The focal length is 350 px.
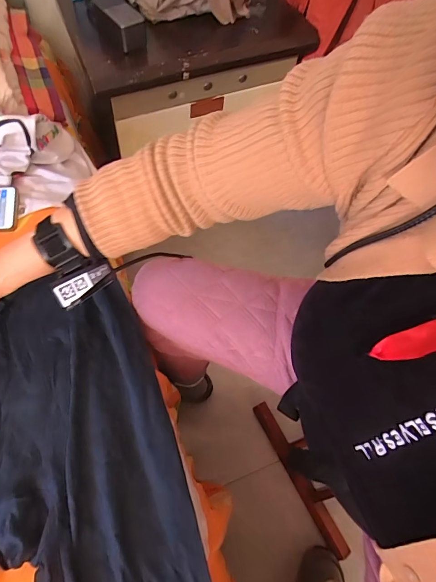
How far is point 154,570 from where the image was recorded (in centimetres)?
34.1

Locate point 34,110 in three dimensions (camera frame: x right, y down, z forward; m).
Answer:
(-0.363, -0.355, 0.631)

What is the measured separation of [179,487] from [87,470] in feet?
0.340

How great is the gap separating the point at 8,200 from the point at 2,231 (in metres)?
0.052

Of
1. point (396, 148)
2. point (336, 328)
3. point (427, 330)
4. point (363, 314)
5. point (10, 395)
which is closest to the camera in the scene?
point (396, 148)

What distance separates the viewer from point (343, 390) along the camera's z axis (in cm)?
29.8

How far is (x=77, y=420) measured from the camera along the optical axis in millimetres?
393

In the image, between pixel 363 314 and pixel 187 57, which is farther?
pixel 187 57

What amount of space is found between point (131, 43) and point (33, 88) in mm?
219

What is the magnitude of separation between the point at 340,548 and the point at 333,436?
0.607m

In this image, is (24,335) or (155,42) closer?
(24,335)

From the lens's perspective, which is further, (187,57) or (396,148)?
(187,57)

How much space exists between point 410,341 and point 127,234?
25.2cm

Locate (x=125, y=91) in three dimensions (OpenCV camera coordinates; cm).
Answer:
(-19.1, -40.1, 67.4)

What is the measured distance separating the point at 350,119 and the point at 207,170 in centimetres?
11.8

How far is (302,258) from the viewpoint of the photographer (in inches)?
42.30

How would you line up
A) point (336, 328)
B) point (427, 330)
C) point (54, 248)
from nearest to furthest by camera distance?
point (427, 330), point (336, 328), point (54, 248)

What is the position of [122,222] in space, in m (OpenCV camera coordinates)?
(-0.098, -0.068, 0.336)

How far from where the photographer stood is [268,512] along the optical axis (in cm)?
78.8

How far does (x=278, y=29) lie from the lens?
32.69 inches

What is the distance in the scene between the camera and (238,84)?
0.815 m

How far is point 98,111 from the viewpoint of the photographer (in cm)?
90.0

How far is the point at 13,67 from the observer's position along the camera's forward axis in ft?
2.020
